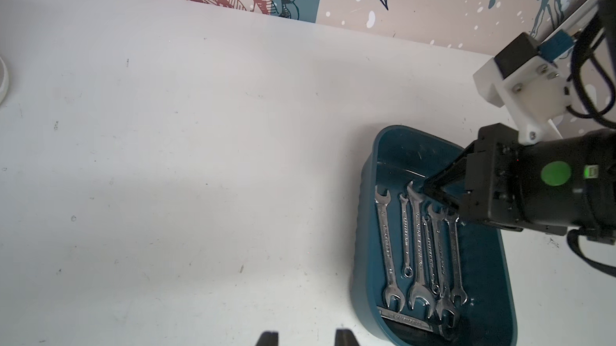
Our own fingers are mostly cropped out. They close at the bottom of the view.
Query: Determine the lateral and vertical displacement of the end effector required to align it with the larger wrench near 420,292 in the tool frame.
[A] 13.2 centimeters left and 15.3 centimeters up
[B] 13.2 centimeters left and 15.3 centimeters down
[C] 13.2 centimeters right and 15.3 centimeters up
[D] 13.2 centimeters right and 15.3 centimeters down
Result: D
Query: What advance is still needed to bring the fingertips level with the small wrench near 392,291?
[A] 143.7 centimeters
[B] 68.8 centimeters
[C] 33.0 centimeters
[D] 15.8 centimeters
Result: D
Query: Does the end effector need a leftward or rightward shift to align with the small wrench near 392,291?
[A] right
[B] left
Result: A
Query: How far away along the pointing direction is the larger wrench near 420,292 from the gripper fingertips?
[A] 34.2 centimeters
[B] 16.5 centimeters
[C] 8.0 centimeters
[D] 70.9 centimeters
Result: B
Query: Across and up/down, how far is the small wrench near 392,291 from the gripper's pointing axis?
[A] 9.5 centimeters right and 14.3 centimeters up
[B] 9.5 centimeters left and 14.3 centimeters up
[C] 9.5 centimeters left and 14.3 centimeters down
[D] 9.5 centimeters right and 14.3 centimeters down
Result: D
